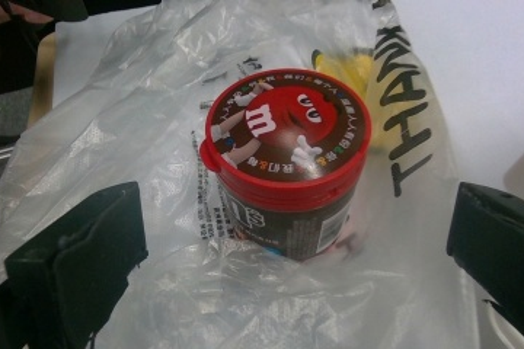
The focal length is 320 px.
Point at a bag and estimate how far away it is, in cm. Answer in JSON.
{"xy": [380, 294], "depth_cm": 12.5}
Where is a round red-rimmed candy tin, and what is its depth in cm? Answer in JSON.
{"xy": [284, 147], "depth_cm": 11.1}
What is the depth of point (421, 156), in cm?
14.6
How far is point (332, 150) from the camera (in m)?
0.11
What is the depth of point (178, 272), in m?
0.13
